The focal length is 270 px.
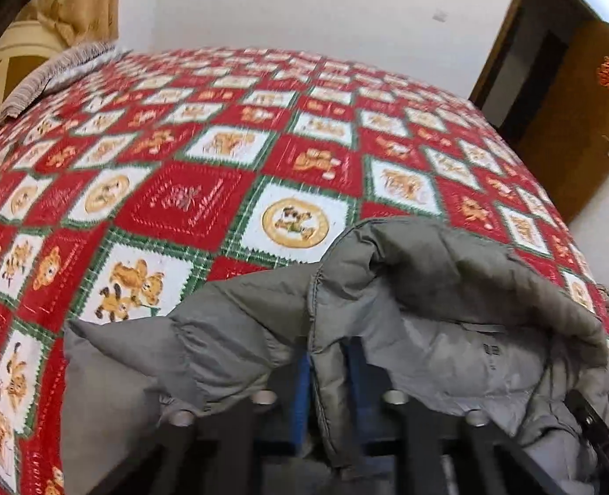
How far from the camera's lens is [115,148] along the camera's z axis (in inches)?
10.89

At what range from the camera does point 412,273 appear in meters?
0.146

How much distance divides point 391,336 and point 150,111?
18.19 inches

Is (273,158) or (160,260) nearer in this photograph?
(160,260)

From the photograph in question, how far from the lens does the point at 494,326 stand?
16.1 cm

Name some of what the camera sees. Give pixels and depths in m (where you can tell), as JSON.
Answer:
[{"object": "bed", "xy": [218, 178], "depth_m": 0.237}, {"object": "plain white wall", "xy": [279, 11]}, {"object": "brown wooden door", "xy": [588, 117]}]

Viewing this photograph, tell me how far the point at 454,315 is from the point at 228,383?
5.82 inches

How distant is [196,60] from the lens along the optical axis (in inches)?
24.88

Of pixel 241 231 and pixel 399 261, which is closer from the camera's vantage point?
pixel 399 261

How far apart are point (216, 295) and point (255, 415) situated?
0.086 m

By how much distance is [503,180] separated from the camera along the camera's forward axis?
379 mm

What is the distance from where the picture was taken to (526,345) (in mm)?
152

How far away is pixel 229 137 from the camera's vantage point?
0.292 m

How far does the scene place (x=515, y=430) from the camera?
114 millimetres

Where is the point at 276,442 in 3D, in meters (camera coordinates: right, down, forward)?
(-0.008, 0.049, 0.056)

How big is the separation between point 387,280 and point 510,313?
106 mm

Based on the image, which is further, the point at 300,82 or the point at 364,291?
the point at 300,82

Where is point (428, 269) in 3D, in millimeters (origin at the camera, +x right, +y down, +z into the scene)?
(70, 12, 143)
